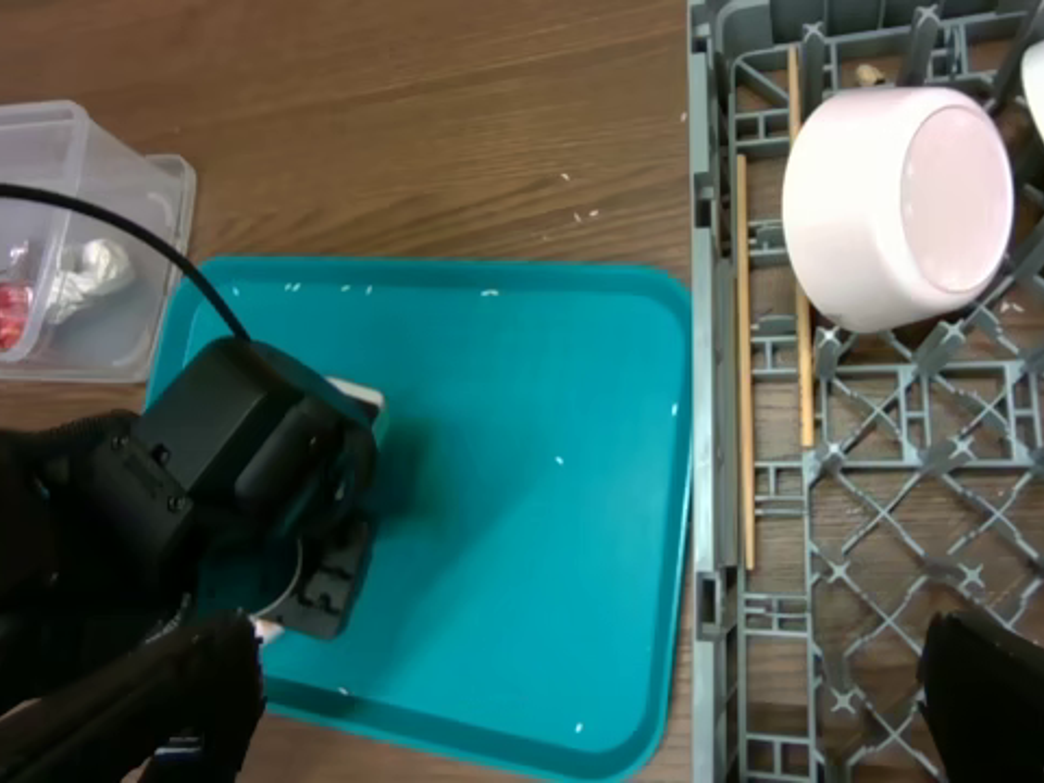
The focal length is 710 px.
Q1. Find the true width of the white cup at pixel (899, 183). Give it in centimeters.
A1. Roughly 11 cm.

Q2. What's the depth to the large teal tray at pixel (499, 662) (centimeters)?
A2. Roughly 43 cm.

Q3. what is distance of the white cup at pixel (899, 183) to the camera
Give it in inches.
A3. Roughly 11 in.

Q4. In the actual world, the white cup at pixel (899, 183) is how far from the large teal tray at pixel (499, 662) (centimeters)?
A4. Roughly 34 cm.

